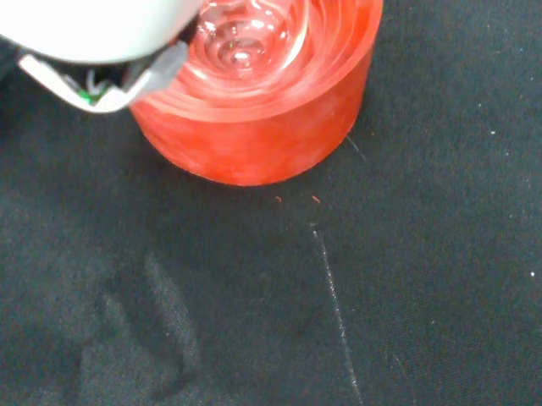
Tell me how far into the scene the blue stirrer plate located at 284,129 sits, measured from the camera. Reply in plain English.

No blue stirrer plate in view, so I can't say.

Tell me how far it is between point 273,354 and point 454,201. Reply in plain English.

Just about 3.3 inches.

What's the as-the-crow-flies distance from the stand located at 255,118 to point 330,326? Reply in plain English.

About 2.9 inches apart.

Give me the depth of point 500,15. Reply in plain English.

Its depth is about 8.5 inches.

